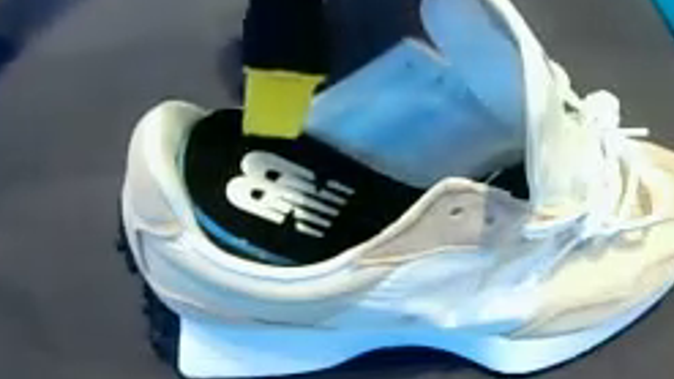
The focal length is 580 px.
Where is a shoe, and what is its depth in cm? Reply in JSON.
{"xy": [473, 208], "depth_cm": 18.9}
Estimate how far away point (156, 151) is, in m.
0.19
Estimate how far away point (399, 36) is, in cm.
40.6
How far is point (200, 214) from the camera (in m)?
0.20
